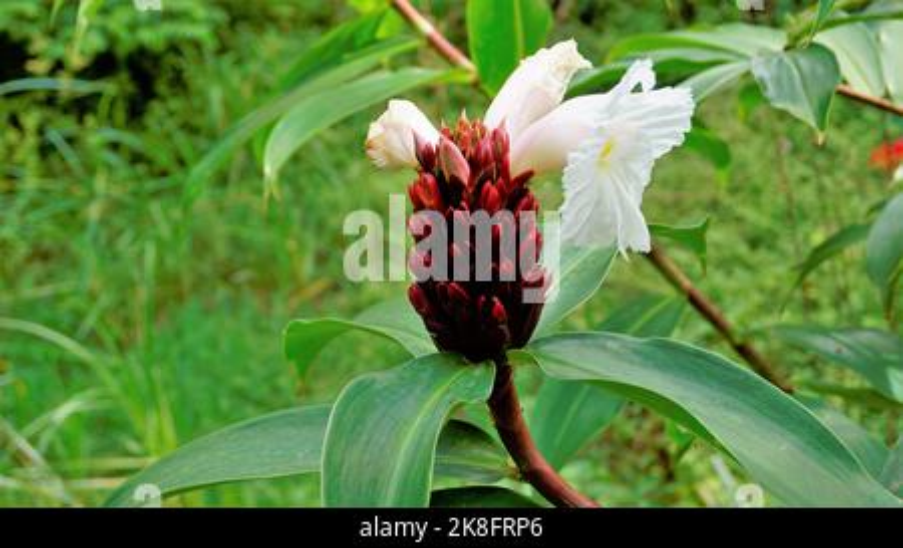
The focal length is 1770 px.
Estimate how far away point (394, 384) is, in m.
0.68
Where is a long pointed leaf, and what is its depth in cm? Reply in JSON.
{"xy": [723, 414], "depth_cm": 65.5}
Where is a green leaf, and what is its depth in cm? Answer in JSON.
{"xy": [293, 454], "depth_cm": 72.3}
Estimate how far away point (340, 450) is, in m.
0.65
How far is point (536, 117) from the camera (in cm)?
69.6
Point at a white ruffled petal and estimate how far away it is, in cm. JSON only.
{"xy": [621, 159], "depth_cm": 67.1}
